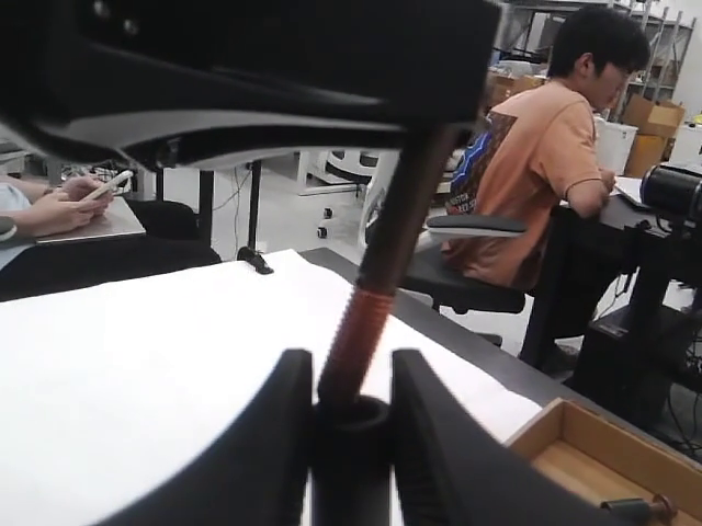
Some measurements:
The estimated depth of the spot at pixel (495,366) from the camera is 24.8in.
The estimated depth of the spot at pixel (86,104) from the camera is 3.4in.
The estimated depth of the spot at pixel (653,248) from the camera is 47.9in.
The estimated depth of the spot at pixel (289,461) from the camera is 3.2in.
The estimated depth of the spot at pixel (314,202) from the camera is 145.6in.
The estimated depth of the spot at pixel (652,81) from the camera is 213.6in.
